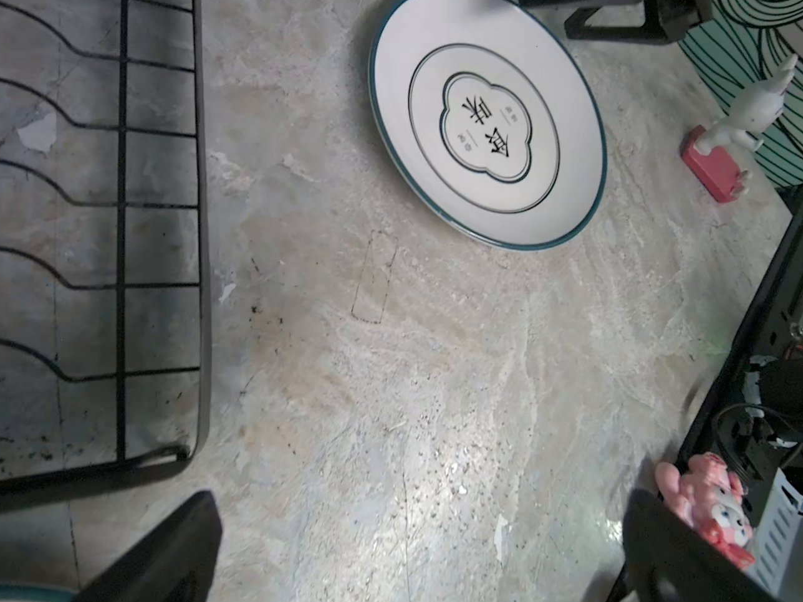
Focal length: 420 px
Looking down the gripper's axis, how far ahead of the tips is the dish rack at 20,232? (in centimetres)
About 11.4 cm
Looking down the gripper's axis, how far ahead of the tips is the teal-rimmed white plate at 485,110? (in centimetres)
About 28.2 cm
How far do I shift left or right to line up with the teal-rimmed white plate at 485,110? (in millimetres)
Right: 55 mm
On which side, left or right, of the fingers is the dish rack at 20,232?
Left
